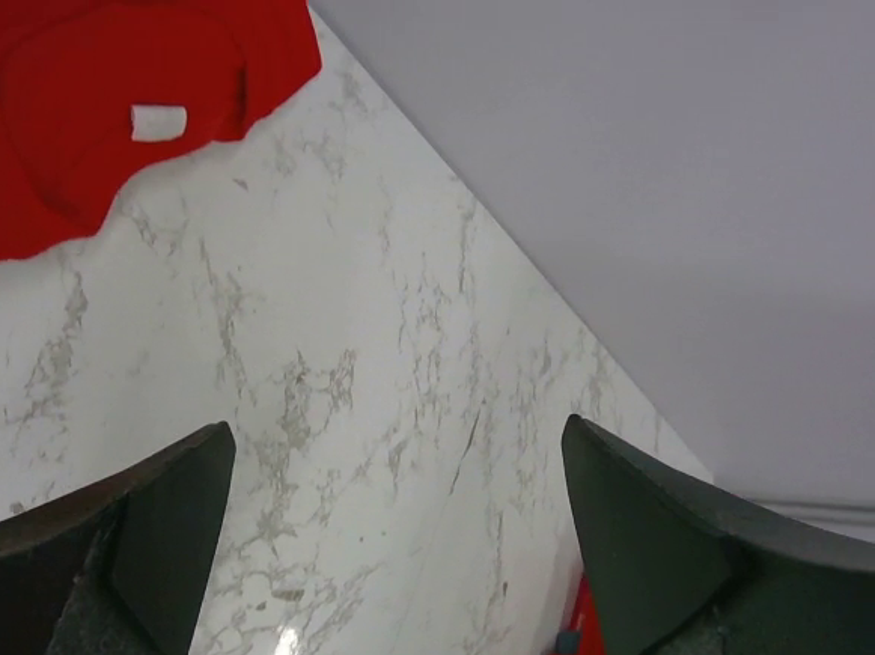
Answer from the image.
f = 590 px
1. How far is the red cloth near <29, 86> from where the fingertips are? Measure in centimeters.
Approximately 23.2 cm.
